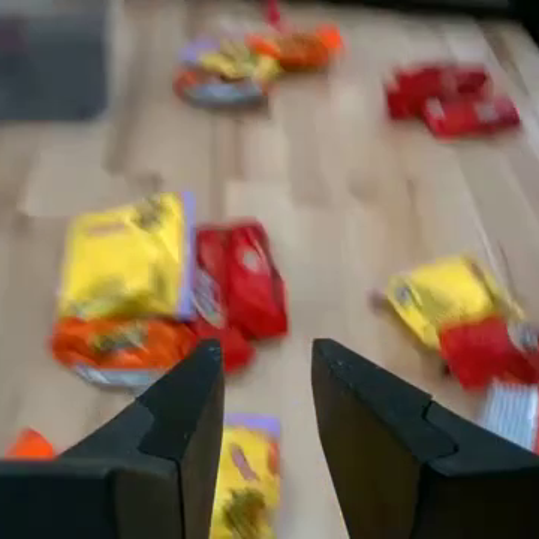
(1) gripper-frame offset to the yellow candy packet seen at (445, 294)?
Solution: Move 4.4 inches right, 1.9 inches down and 6.1 inches forward.
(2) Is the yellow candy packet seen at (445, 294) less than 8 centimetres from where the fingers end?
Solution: no
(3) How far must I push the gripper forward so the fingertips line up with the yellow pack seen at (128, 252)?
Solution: I'd say 6.2 inches.
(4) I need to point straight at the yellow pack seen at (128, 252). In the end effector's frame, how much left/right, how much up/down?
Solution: To line the gripper up with the yellow pack seen at (128, 252) in its own frame, it should move 2.5 inches left and 0.9 inches down.
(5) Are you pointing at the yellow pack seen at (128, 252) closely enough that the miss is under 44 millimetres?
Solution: no
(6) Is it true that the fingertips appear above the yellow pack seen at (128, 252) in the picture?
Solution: No.
